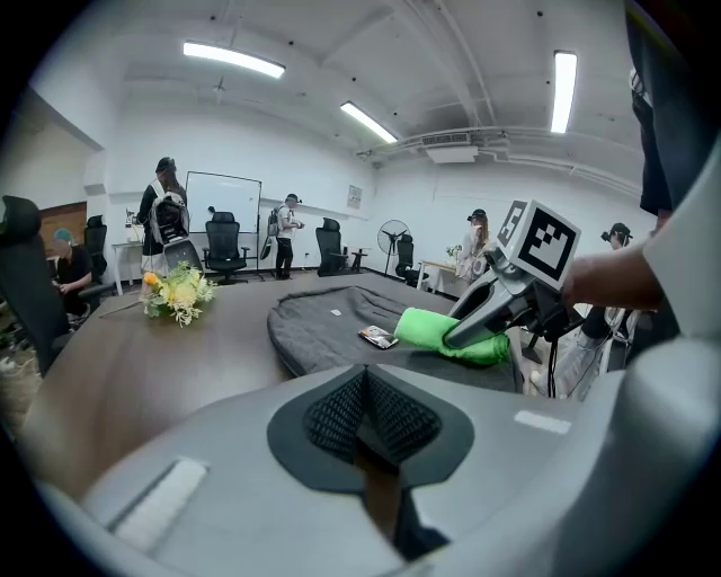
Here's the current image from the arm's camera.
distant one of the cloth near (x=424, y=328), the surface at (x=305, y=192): The surface at (x=305, y=192).
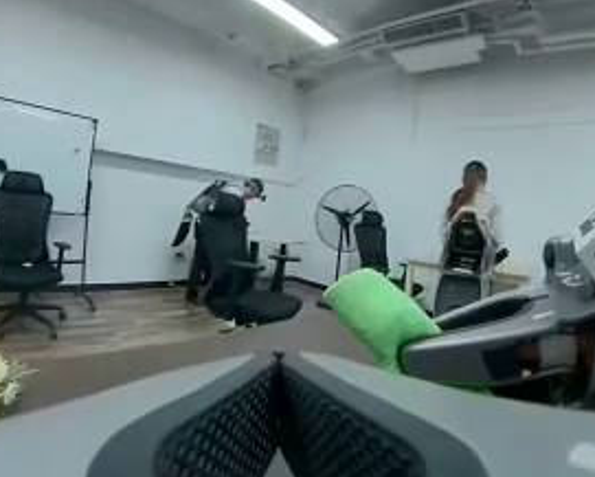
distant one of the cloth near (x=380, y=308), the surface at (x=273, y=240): The surface at (x=273, y=240).
